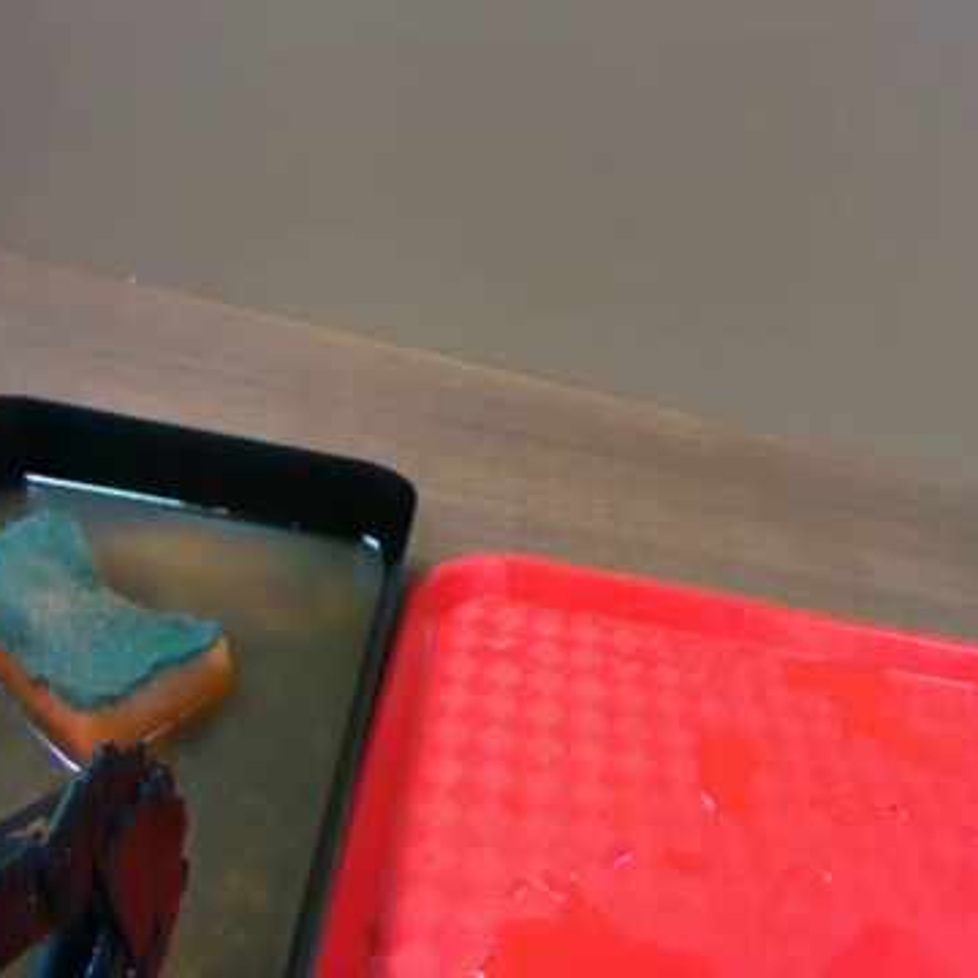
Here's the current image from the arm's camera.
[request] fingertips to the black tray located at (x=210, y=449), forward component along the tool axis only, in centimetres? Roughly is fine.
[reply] Roughly 27 cm
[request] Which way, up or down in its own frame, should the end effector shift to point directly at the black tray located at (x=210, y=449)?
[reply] Down
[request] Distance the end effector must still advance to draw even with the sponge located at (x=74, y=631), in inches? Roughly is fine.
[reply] Roughly 6 in
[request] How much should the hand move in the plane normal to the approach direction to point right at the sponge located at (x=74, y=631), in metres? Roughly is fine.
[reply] Left 0.17 m and down 0.09 m
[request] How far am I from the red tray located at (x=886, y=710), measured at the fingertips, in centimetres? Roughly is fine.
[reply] Roughly 33 cm
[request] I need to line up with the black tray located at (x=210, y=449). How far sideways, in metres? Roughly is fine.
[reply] Left 0.17 m
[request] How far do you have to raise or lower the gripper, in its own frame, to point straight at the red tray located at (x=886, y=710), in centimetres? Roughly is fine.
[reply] Down 19 cm
